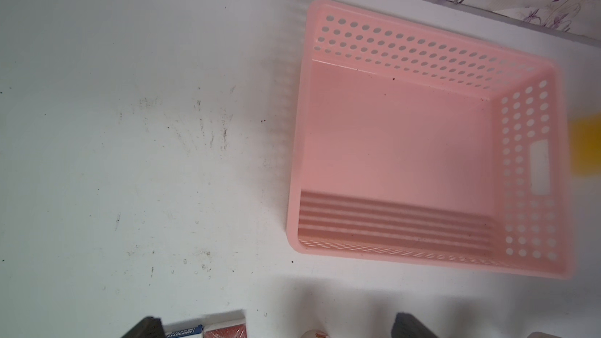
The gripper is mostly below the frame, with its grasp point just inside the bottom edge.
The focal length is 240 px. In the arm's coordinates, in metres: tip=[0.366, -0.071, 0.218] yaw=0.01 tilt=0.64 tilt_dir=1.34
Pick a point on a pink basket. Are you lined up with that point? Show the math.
Pink basket: pixel (429, 171)
Going straight down, the gripper lands at: (251, 259)
Offset right in the image ≈ 0.255 m
Offset up in the image ≈ 0.109 m
Image right, in the arm's axes = (cos(yaw), sin(yaw)) = (cos(0.01), sin(0.01)) = (1.000, 0.010)
Image up, in the arm's axes = (-sin(yaw), cos(yaw)) = (-0.010, 1.000)
Move = offset right × image right + offset up × image up = 0.255 × (1.000, 0.010) + 0.109 × (-0.010, 1.000) = (0.254, 0.112) m
Target = tip + move = (0.366, -0.071) + (0.254, 0.112) = (0.620, 0.041) m
Length of the move = √(0.254² + 0.112²) = 0.278 m
Lined up (within 0.02 m)? 0.278 ≥ 0.02, so no
